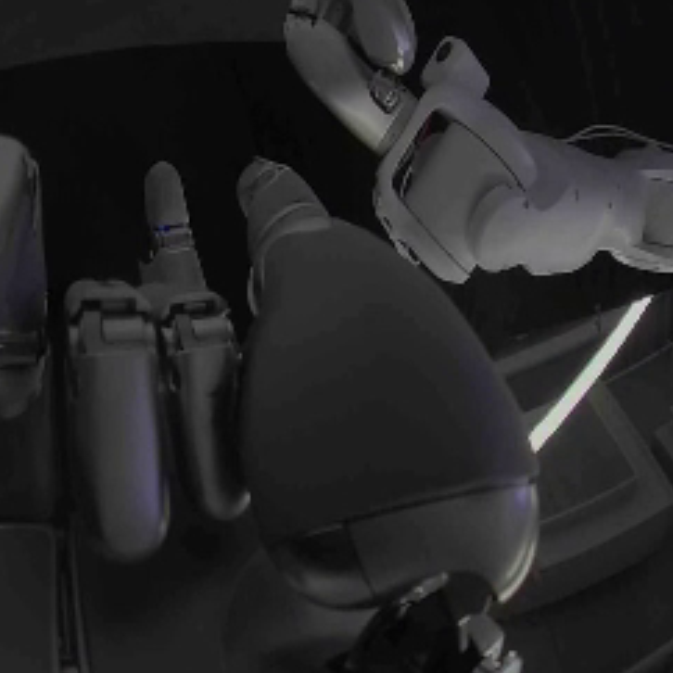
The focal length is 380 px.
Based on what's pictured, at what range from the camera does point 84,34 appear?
0.849 feet

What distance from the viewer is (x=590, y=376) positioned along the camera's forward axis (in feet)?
5.38

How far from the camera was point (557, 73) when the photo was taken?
1.09m

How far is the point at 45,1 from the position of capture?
0.18 meters

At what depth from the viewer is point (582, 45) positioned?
3.424 feet
